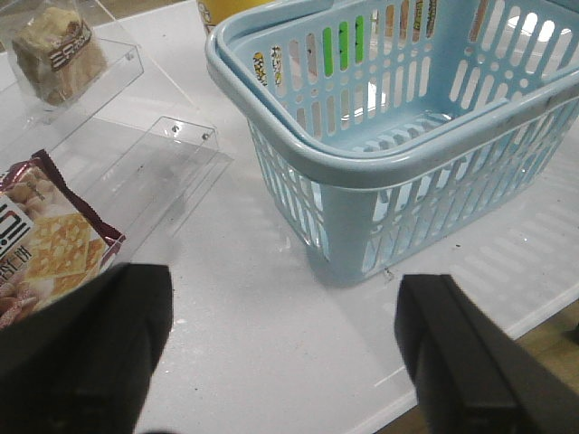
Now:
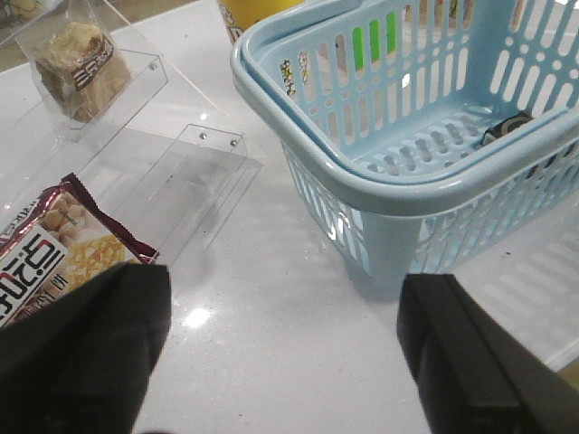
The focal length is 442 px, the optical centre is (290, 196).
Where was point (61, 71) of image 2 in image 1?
[38, 52]
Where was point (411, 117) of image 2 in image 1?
[375, 120]
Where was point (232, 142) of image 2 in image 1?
[204, 135]
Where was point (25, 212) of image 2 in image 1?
out of view
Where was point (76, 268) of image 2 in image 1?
[41, 242]
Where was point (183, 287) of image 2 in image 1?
hidden
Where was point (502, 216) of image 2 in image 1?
[452, 208]
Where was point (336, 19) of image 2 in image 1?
[307, 19]
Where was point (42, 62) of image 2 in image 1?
[19, 42]
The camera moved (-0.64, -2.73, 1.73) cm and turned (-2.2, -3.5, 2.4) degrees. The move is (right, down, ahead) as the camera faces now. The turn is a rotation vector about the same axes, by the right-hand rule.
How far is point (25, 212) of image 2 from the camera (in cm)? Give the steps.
In image 1: out of view, so can't triangulate
Depth by eye ≈ 35.3 cm
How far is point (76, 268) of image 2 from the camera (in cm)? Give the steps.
In image 1: (41, 242)
Lens distortion: small
Without the rotation = (41, 242) rotated by (2.2, 3.5, -2.4) degrees = (78, 233)
Disparity in y = 233 - 268 = -35 px
Pixels from centre = 233 - 196 = 37 px
Depth = (focal length * move down - pixels from centre * move ahead) / disparity = (442 * (-2.73) - 37 * 1.73) / (-35) = (-1206.66 - 64.01) / (-35) = -1270.67 / (-35) = 36.3 cm
